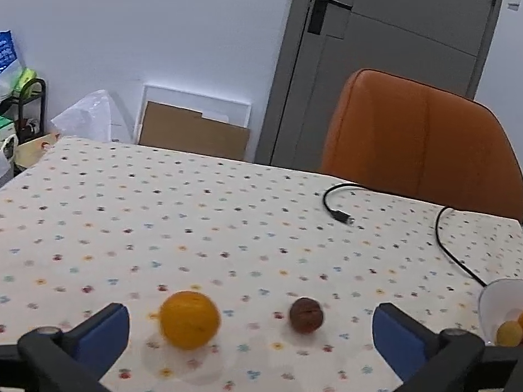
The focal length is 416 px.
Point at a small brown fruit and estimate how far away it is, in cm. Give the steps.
Pixel: (306, 315)
Opposite edges: (288, 316), (324, 316)
Size in the image = 324 - 288 = 36 px
Actual size ~ 2.6 cm
Depth = focal length * actual size / size in the image = 416 * 2.6 / 36 = 30.0 cm
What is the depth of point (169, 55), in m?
1.613
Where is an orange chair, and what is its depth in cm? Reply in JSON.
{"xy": [422, 148], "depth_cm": 71.4}
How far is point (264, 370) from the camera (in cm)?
25.5
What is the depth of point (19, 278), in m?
0.271
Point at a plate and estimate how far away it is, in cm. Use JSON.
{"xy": [500, 301], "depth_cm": 32.8}
